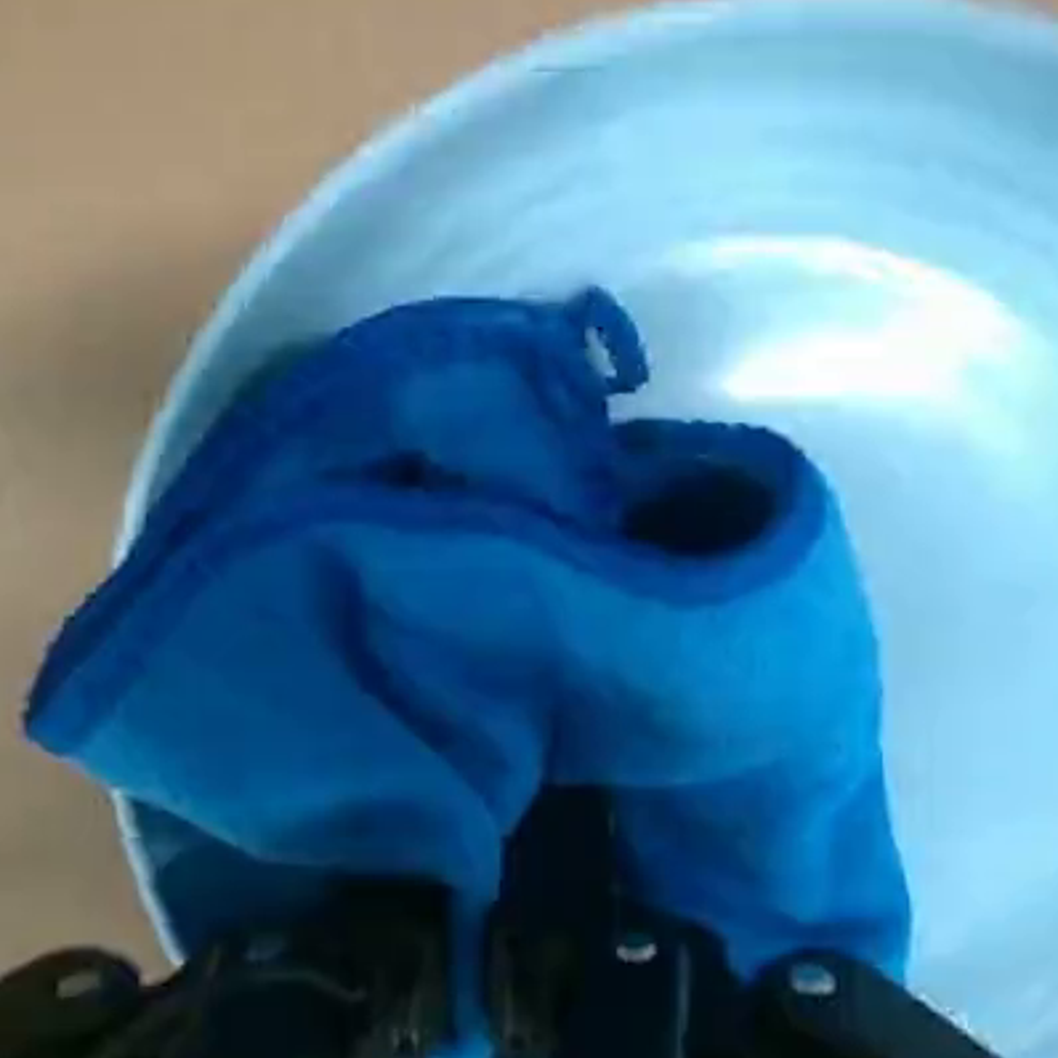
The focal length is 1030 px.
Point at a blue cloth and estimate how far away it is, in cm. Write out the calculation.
Location: (426, 591)
Endpoints: (461, 905), (511, 301)
Size in pixels = √((511 - 461)² + (905 - 301)²) = 606 px
Actual size ≈ 8.1 cm
Distance from the camera = focal length × actual size / size in pixels = 1030 × 8.1 / 606 = 13.8 cm
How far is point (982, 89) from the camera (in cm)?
13.6
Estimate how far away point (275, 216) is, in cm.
15.8
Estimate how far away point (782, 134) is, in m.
0.145
